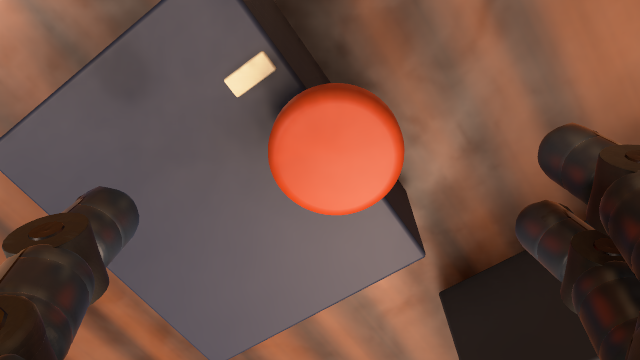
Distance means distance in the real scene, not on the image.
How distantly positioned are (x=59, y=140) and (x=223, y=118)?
64 millimetres

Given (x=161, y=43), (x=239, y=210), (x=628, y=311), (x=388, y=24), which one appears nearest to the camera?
(x=628, y=311)

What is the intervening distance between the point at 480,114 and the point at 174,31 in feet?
0.489

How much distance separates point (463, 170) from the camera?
0.238 m

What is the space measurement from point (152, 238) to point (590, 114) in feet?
0.706

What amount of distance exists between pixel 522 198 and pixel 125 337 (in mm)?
263

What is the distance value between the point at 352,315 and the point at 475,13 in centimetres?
18.7

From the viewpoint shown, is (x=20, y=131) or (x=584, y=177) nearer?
(x=584, y=177)

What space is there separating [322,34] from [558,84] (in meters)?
0.116

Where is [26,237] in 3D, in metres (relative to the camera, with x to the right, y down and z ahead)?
(-0.068, 0.013, 0.104)

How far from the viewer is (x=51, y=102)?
16.5 centimetres

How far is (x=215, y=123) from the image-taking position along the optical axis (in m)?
0.167

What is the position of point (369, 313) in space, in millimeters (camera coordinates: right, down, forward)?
(31, 84, 284)

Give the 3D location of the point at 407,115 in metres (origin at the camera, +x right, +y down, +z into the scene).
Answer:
(0.044, -0.032, 0.226)

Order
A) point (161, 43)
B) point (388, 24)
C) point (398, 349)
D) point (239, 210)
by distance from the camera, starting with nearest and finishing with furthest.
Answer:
1. point (161, 43)
2. point (239, 210)
3. point (388, 24)
4. point (398, 349)

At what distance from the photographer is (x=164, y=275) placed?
199 millimetres

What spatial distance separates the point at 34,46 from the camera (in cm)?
21.5

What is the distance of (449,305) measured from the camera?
260 millimetres

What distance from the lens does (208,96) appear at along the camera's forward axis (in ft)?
0.533

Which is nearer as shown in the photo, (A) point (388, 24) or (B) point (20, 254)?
(B) point (20, 254)

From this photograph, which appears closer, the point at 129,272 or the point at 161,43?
the point at 161,43

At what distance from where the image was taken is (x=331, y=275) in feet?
0.645

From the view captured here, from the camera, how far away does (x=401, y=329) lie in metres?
0.289
